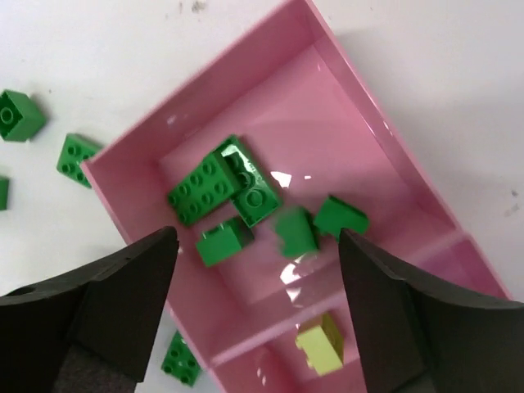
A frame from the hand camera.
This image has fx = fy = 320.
Input: You're trying to reach the dark green lego at pixel <22, 119>. Move left or right? Reply in plain English.
Output: I'm going with left.
Input: how far ahead along the gripper direction is the dark green lego at pixel <22, 119>
Report lengths in cm. Reply in plain English.
Output: 13.8 cm ahead.
